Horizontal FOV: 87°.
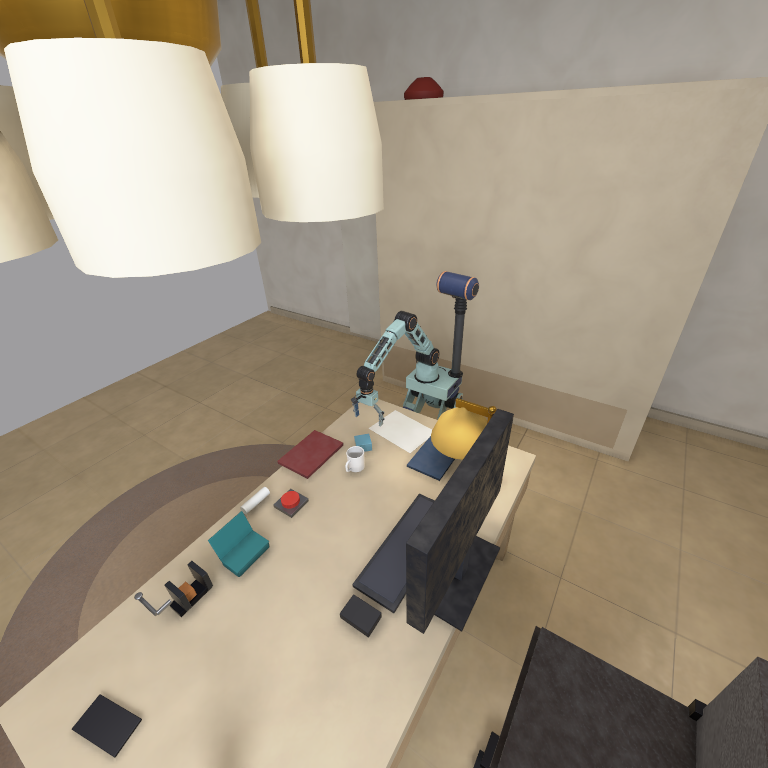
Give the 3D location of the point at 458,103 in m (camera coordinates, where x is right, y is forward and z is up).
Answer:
(0.461, 2.495, 1.737)

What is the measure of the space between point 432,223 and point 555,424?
1823 mm

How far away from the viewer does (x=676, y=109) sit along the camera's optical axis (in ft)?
6.506

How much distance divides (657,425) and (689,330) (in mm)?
820

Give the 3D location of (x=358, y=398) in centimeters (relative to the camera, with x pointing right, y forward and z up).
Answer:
(-12.3, 194.1, -7.0)

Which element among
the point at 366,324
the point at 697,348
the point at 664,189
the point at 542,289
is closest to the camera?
the point at 664,189

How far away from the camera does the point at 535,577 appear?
7.506 feet

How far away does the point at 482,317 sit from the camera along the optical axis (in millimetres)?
3105

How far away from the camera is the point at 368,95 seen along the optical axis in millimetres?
615

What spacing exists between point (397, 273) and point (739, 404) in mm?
2806

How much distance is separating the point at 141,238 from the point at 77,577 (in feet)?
9.182

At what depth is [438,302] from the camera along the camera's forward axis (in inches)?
128.23

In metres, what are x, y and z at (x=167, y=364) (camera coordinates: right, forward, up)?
(-2.407, 4.480, 0.217)

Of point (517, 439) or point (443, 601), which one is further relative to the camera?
point (517, 439)

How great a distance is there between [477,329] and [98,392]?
374.6 cm

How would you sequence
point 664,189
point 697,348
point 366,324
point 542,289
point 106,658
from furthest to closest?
point 366,324 → point 697,348 → point 542,289 → point 664,189 → point 106,658

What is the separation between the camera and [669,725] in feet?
4.185

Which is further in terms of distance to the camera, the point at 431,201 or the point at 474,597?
the point at 431,201

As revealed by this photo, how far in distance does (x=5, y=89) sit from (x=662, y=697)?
227.6 cm

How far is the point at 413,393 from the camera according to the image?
8.671 ft

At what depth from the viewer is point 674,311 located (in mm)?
2393

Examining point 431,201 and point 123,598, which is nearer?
point 123,598

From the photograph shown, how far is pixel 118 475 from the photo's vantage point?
3071mm
